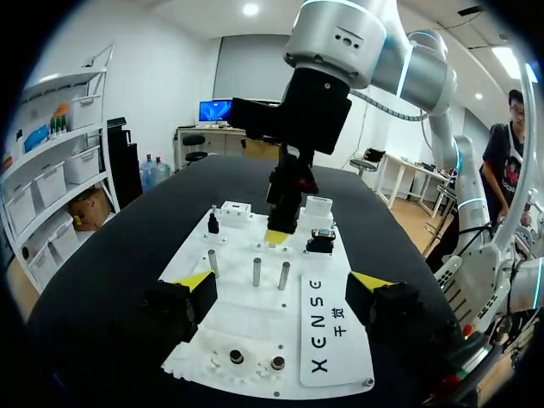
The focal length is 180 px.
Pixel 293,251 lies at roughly 10 in from the camera.
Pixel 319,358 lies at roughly 5 in from the camera.
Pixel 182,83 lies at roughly 81 in from the camera.
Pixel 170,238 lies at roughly 10 in from the camera.
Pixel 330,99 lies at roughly 6 in from the camera.
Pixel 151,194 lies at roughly 16 in from the camera.
